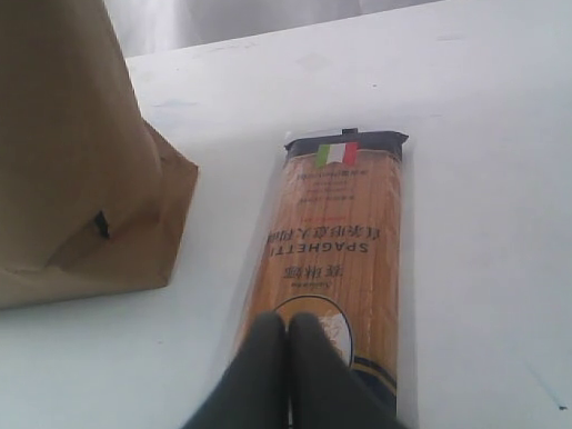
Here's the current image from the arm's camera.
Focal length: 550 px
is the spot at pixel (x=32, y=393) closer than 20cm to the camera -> no
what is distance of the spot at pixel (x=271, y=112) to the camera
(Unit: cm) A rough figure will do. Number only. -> 58
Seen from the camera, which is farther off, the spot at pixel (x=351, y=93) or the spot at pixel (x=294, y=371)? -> spot at pixel (x=351, y=93)
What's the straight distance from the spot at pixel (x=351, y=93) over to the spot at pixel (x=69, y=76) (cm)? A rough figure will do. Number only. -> 33
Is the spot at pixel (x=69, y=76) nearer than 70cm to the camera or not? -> yes
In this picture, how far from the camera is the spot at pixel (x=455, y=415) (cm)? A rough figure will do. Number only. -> 28
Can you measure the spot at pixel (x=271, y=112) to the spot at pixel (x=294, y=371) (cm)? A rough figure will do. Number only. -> 50
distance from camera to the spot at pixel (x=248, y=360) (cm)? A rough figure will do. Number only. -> 9
